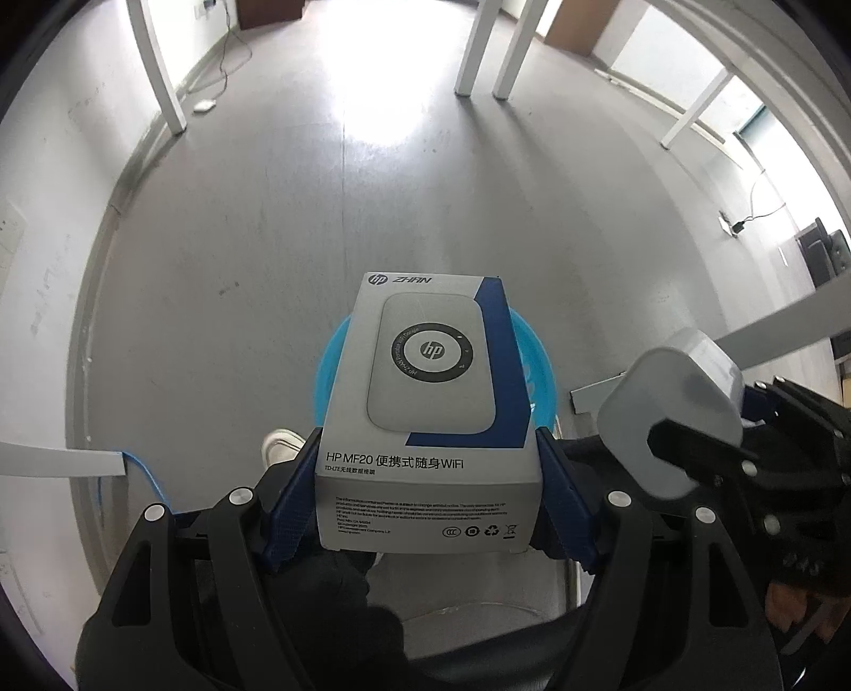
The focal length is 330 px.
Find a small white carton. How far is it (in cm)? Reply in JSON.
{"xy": [426, 464], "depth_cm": 9.9}
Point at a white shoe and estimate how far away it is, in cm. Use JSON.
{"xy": [282, 445], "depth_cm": 44.0}
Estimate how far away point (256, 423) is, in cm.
48.4
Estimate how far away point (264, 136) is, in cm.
65.6
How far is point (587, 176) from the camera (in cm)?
80.0
